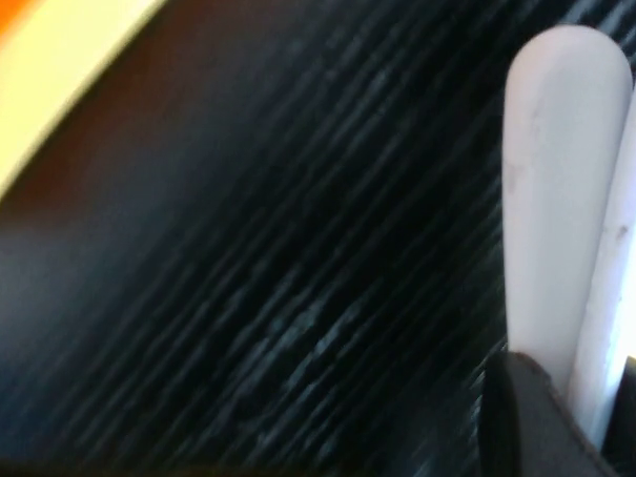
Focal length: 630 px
- depth reading for the point at (3, 341): 14.4 cm.
- the point at (432, 469) depth (from camera): 14.2 cm.
- sensor-to-point at (302, 260) distance: 13.9 cm.
- the point at (186, 453) → the point at (3, 341) length: 4.8 cm.
- the point at (74, 180) observed depth: 14.0 cm.
- camera depth of the point at (277, 464): 14.4 cm.
- the point at (191, 335) distance from lens: 14.2 cm.
